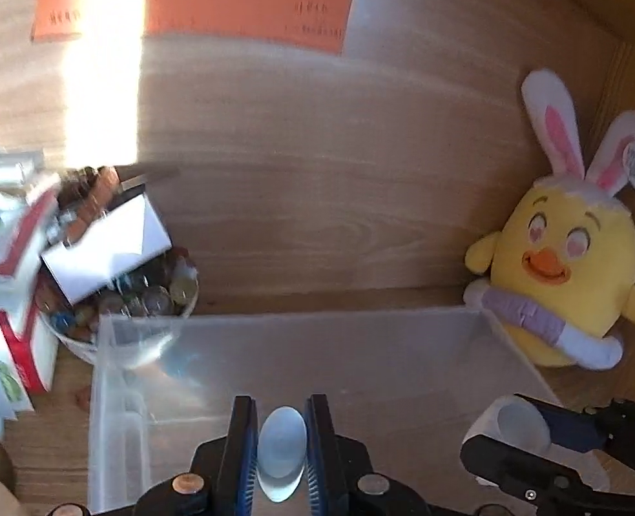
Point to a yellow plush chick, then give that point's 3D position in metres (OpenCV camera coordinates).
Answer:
(561, 272), at (0.210, 0.006, 0.295)

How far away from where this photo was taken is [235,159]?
10.99 inches

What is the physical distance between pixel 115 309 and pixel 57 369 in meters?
0.079

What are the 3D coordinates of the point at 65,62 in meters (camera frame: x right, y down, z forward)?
(-0.155, -0.133, 0.196)

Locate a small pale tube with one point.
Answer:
(281,448)

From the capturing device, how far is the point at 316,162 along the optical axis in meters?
0.302

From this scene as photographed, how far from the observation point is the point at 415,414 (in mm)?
269

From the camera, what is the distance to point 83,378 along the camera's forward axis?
0.228m

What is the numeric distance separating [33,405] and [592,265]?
43.8cm

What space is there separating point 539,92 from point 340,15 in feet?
0.648

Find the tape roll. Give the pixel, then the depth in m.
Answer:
[510,424], 0.158 m

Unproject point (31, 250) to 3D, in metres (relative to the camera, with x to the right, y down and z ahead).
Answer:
(-0.155, -0.009, 0.177)

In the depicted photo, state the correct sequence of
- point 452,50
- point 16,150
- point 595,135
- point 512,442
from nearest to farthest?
point 512,442
point 16,150
point 452,50
point 595,135

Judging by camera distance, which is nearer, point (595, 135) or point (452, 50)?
point (452, 50)

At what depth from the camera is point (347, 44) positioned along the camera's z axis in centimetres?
25.7

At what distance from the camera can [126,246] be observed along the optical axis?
0.677 feet

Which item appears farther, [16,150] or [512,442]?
[16,150]

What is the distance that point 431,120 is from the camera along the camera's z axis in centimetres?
31.3

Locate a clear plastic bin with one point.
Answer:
(128,408)

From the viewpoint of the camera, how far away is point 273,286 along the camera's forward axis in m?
0.350

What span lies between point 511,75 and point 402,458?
0.334 m
